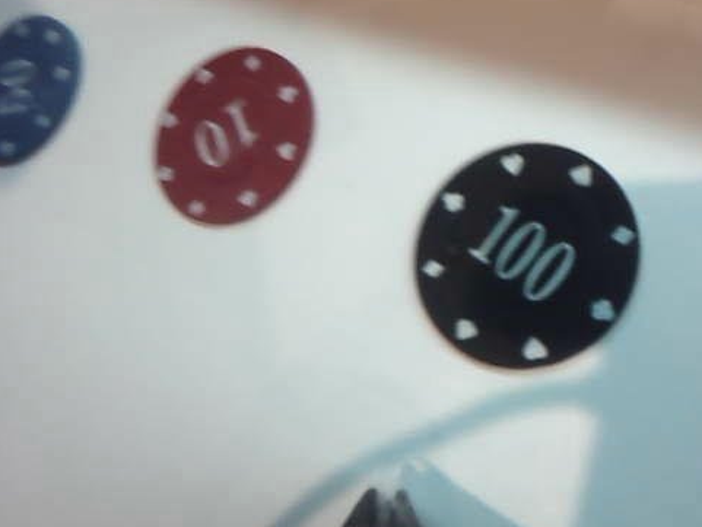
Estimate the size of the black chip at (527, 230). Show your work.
True span ≈ 3.8 cm
Opposite edges: (527, 145), (527, 367)
Span in the image = 367 - 145 = 222 px
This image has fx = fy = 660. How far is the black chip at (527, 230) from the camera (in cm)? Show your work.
Depth = focal length · true span / span in the image = 660 · 3.8 / 222 = 11.3 cm
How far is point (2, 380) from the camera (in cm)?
14.9
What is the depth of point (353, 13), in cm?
13.6
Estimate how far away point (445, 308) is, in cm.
11.5
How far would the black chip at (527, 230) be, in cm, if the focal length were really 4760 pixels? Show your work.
Depth = focal length · true span / span in the image = 4760 · 3.8 / 222 = 81.5 cm
